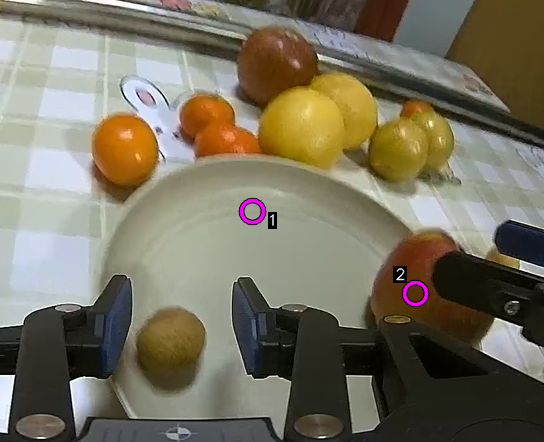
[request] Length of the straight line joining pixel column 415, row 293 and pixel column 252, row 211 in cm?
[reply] I get 10.3 centimeters.
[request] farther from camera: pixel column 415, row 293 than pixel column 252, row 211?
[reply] no
